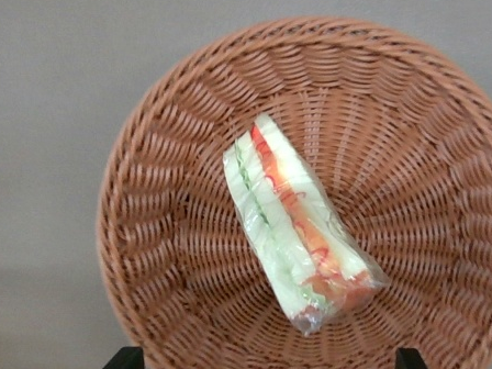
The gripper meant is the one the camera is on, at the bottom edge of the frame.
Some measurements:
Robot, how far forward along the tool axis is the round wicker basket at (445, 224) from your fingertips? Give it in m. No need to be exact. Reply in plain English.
Depth-wise, along the approach, the round wicker basket at (445, 224) lies in front of the fingers by 0.16 m.
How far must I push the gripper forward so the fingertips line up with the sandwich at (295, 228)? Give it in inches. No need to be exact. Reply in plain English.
Looking down the gripper's axis, the fingertips are behind the sandwich at (295, 228) by 3 in.
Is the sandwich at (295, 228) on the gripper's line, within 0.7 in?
No
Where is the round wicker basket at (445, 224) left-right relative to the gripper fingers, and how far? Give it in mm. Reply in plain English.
The lateral move that lines the hand up with the round wicker basket at (445, 224) is 118 mm right.
